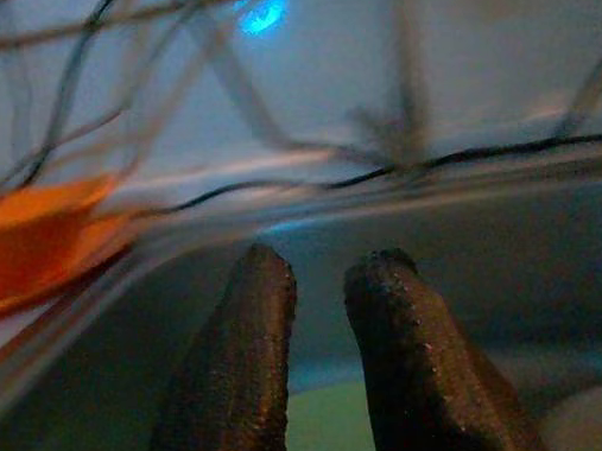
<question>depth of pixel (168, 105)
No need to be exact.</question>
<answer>19 inches</answer>
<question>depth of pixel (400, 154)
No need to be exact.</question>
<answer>18 inches</answer>
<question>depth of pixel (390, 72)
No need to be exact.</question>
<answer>18 inches</answer>
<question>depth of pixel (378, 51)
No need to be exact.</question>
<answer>18 inches</answer>
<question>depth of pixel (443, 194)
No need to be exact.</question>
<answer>16 inches</answer>
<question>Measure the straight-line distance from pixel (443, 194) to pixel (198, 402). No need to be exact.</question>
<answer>15 inches</answer>
